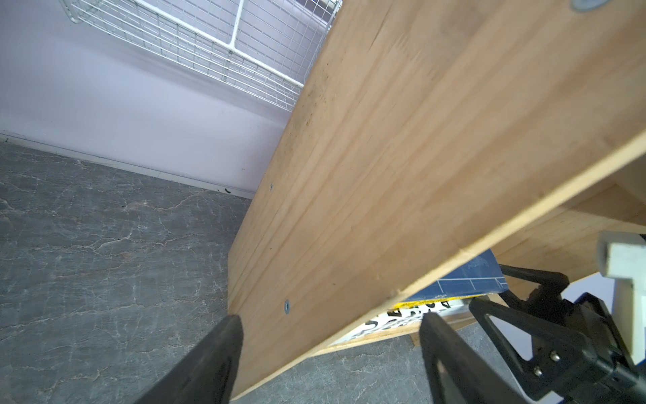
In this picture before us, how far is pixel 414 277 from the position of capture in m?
0.10

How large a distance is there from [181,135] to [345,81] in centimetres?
37.9

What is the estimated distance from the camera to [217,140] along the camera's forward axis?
44.0cm

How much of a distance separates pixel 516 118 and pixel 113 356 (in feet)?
1.36

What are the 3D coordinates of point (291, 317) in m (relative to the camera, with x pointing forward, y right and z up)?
(0.181, -0.028, -0.088)

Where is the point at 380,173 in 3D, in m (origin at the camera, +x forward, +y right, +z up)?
(0.124, 0.029, 0.013)

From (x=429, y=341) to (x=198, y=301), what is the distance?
0.36m

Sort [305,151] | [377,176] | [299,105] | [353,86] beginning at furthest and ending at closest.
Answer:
[299,105] > [305,151] > [353,86] > [377,176]

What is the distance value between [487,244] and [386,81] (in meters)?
0.10

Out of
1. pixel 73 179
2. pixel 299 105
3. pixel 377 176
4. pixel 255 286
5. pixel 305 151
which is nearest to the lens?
pixel 377 176

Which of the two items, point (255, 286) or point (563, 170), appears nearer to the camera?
point (563, 170)

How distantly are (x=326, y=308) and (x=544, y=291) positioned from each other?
257 mm

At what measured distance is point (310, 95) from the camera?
21.3 centimetres

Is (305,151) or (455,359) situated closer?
(455,359)

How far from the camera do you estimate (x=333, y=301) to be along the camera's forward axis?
0.464ft

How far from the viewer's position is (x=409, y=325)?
228mm

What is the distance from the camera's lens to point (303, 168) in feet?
0.67

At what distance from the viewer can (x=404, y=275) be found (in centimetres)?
10.3

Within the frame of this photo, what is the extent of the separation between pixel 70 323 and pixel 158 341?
9.4 centimetres

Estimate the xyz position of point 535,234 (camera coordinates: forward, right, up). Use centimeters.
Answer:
(35.1, 32.3, -5.1)

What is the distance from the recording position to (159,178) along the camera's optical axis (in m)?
0.43

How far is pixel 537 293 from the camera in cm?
25.1

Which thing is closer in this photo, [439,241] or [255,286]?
[439,241]
